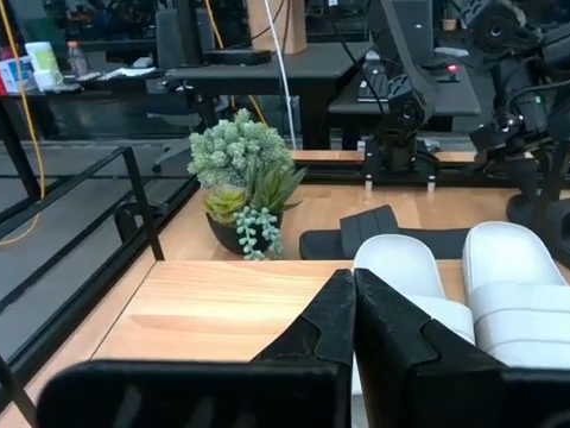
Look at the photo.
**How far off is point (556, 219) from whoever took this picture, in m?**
Estimated at 0.460 metres.

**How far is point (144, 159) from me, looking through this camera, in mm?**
Estimated at 3403 millimetres.

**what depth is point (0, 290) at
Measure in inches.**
Point (0, 290) sits about 77.6 inches away.

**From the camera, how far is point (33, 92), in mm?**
The depth is 2100 millimetres.

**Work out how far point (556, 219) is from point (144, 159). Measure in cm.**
I'd say 335.6 centimetres.

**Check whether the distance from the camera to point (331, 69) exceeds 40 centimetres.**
Yes.

